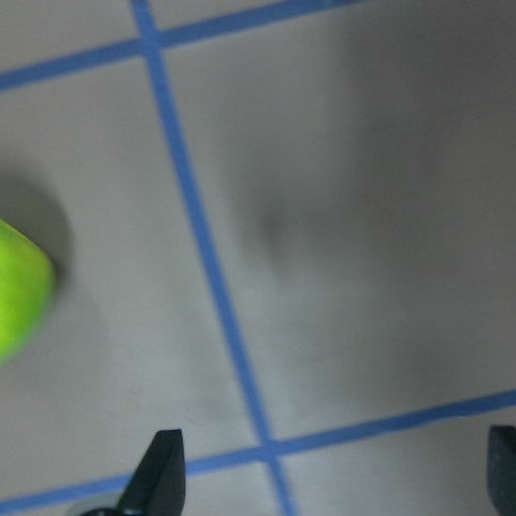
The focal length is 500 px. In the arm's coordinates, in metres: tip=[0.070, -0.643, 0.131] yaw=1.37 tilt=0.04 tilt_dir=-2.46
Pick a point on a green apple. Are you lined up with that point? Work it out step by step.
Green apple: pixel (1, 278)
Going straight down, the gripper lands at: (324, 337)
Offset right in the image ≈ -0.161 m
Offset up in the image ≈ 0.043 m
Image right, in the arm's axes = (cos(yaw), sin(yaw)) = (cos(1.37), sin(1.37)) = (0.199, 0.980)
Image up, in the arm's axes = (-sin(yaw), cos(yaw)) = (-0.980, 0.199)
Move = offset right × image right + offset up × image up = -0.161 × (0.199, 0.980) + 0.043 × (-0.980, 0.199) = (-0.074, -0.149) m
Target = tip + move = (0.070, -0.643) + (-0.074, -0.149) = (-0.004, -0.792) m
Length of the move = √((-0.074)² + (-0.149)²) = 0.166 m
Lined up (within 0.02 m)? 0.166 ≥ 0.02, so no
